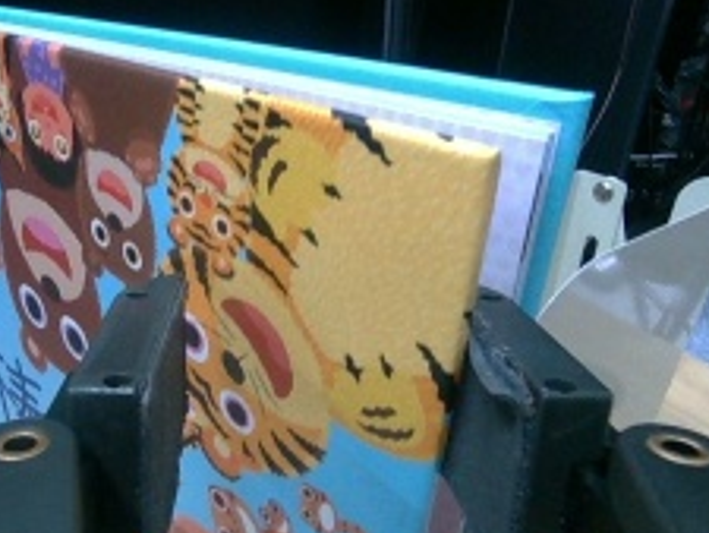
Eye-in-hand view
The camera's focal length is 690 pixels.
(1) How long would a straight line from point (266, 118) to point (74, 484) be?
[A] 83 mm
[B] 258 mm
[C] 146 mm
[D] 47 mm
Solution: D
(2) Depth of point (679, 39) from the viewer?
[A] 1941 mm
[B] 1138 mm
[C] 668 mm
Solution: A
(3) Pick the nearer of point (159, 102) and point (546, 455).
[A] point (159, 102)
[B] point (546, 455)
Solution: B
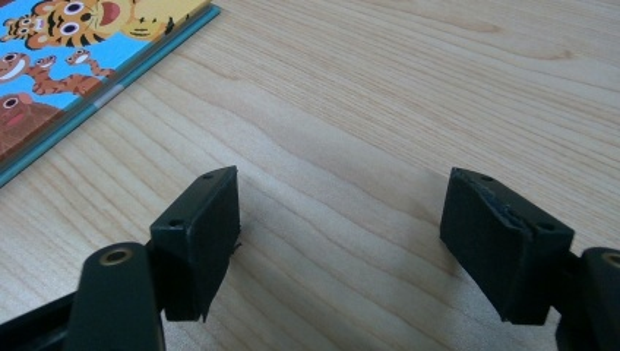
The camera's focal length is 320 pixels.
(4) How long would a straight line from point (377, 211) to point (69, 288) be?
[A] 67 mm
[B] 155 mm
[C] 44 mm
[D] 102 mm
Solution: D
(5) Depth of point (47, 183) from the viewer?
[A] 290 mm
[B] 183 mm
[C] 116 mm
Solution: C
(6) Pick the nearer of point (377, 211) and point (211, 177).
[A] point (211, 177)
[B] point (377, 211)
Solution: A
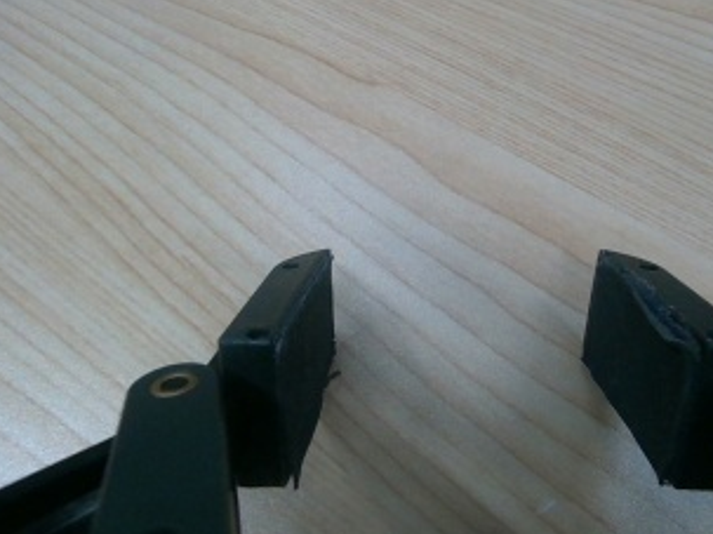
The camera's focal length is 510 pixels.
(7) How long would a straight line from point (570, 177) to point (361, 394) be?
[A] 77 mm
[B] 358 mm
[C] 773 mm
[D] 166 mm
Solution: A
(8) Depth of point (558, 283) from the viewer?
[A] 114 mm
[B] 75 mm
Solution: A
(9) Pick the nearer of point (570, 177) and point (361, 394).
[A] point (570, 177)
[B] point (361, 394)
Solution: B
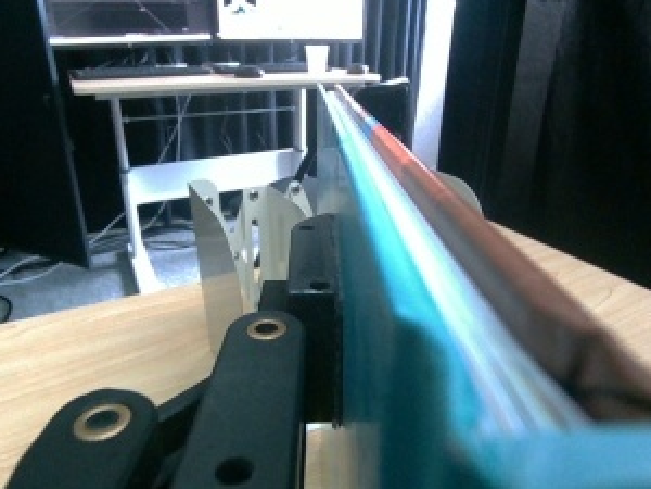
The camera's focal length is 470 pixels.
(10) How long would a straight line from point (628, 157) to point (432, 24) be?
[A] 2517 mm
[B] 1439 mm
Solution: B
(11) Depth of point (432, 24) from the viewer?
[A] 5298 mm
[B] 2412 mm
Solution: B
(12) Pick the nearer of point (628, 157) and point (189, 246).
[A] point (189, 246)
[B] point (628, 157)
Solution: B
